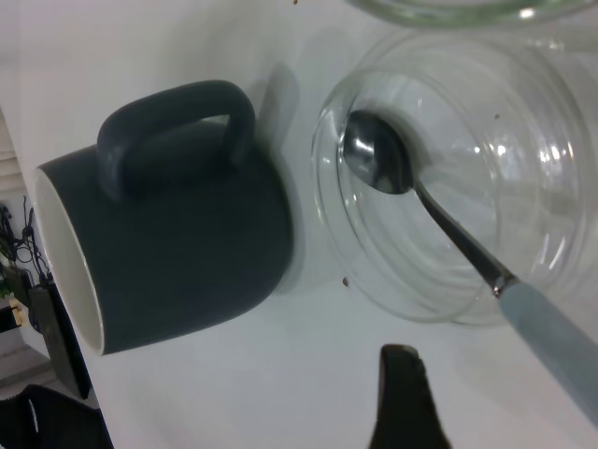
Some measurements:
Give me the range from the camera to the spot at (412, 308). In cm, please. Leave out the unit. 20.7
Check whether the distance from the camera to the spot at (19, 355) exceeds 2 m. yes
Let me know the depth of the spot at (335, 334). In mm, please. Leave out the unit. 253
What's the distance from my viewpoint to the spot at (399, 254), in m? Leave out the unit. 0.203
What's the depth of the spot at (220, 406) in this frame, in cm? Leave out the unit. 39.9
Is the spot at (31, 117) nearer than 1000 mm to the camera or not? yes
